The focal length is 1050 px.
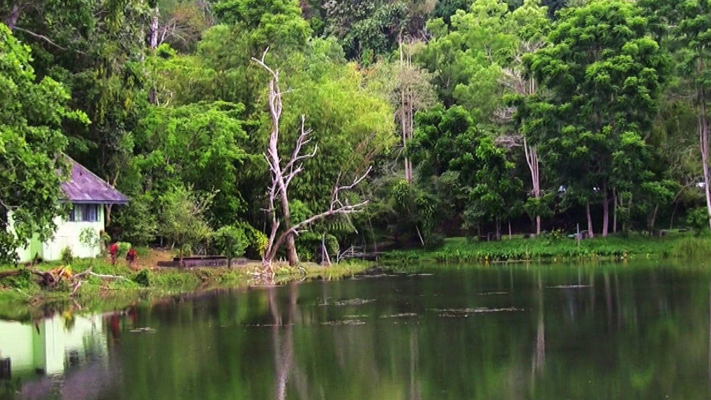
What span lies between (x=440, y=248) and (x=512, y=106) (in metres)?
7.53

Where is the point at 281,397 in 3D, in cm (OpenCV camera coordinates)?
(-98, 264, 1410)

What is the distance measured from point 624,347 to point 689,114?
33.2m

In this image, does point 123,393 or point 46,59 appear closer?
point 123,393

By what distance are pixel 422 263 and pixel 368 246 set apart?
4.03 meters

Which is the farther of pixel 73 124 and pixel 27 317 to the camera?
pixel 73 124

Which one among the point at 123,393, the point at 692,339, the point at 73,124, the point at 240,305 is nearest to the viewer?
the point at 123,393

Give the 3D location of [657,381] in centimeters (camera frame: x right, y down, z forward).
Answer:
(405, 243, 1412)

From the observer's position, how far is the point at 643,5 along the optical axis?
155 ft

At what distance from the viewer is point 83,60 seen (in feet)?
112

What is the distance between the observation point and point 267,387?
1483 cm

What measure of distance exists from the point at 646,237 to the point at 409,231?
10.9 meters

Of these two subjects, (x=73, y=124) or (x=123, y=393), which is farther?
(x=73, y=124)

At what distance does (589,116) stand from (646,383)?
33606mm

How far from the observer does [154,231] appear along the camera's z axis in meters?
37.8

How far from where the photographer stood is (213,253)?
3933cm

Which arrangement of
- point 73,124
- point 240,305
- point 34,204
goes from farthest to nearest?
point 73,124 → point 240,305 → point 34,204

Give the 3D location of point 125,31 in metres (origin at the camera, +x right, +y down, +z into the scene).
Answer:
(-7.57, -5.54, 34.51)

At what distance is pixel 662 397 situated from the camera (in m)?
13.1

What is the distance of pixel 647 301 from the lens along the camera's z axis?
24735 millimetres

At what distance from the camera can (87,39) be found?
33218mm

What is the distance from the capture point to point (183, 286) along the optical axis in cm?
3423

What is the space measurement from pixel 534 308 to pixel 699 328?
17.7 feet
